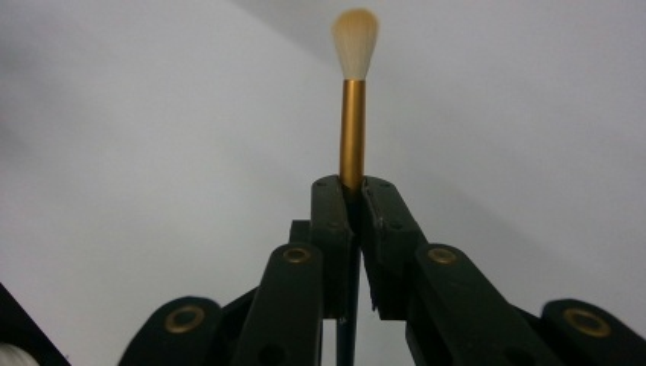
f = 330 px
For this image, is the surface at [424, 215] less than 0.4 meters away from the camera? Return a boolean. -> True
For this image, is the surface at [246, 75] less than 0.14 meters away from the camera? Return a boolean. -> False
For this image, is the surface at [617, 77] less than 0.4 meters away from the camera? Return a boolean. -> True
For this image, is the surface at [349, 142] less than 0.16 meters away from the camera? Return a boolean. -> True
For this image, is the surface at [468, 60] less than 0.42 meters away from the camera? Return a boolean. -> True
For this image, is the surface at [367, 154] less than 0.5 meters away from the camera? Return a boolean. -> True
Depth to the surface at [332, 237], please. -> 0.066 meters.
